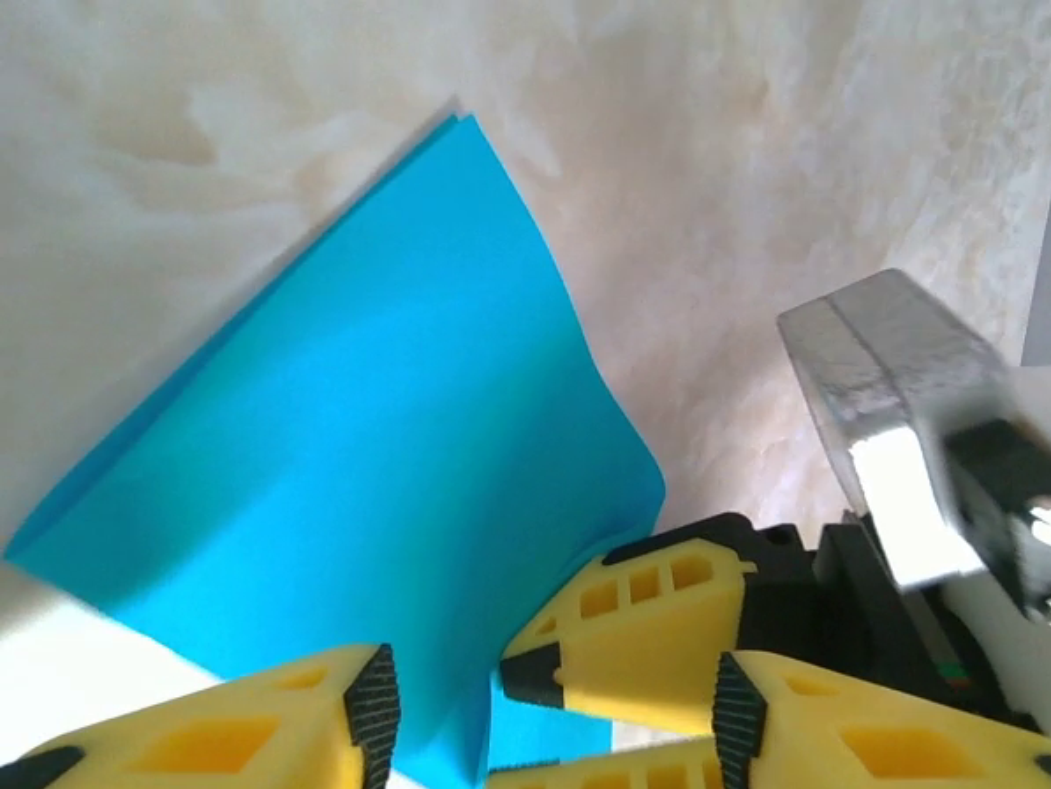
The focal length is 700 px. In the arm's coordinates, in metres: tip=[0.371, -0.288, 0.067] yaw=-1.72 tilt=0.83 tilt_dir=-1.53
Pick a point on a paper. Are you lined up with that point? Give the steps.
Paper: at (389, 405)
Going straight down, the gripper lands at: (345, 550)
Error right in the picture ≈ 0.012 m
Error up in the picture ≈ 0.026 m
Picture right, in the arm's axes = (cos(yaw), sin(yaw)) = (cos(-1.72), sin(-1.72)) = (-0.149, -0.989)
Picture up, in the arm's axes = (-sin(yaw), cos(yaw)) = (0.989, -0.149)
Move = error right · picture right + error up · picture up = 0.012 · (-0.149, -0.989) + 0.026 · (0.989, -0.149) = (0.024, -0.016) m
Goal = tip + move = (0.371, -0.288) + (0.024, -0.016) = (0.395, -0.304) m
Length of the move = √(0.024² + (-0.016)²) = 0.029 m
Lined up (within 0.02 m)? 0.029 ≥ 0.02, so no
